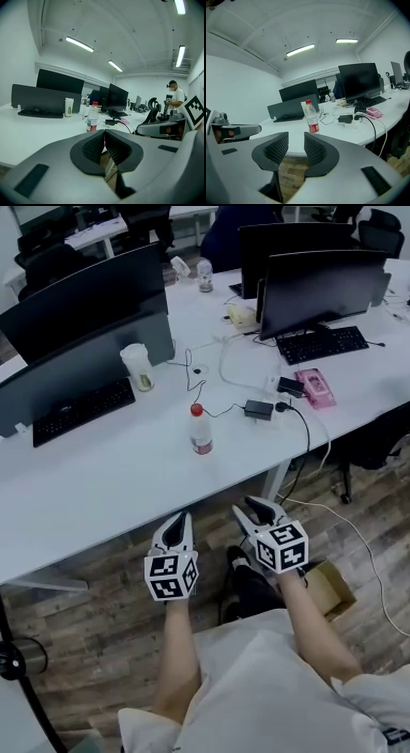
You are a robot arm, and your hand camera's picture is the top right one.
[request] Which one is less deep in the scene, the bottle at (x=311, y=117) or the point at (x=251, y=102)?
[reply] the bottle at (x=311, y=117)
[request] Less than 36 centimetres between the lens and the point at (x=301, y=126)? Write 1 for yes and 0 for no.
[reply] 0
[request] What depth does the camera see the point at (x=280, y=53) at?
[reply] 216 centimetres, roughly.
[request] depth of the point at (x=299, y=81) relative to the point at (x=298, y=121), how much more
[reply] Roughly 254 centimetres farther from the camera.
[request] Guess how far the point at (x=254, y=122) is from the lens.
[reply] It's roughly 120 centimetres from the lens.
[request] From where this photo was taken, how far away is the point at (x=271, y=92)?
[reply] I'd estimate 216 centimetres.
